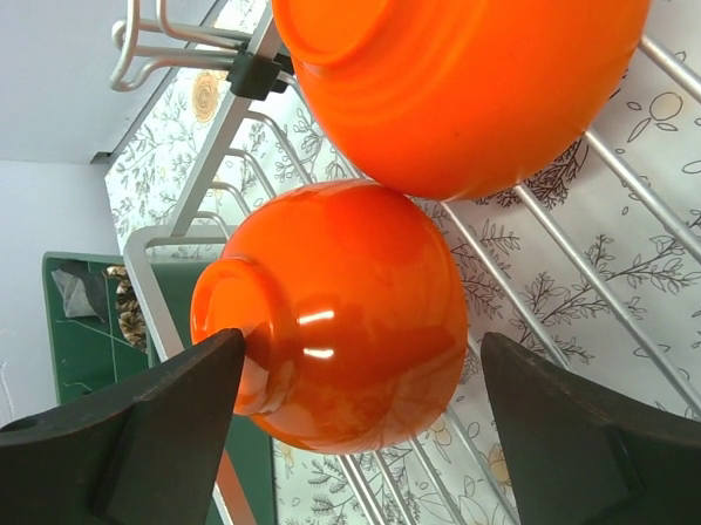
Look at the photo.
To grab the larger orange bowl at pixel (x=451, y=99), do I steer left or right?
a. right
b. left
a
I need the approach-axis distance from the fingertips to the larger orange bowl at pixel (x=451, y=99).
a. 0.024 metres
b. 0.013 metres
a
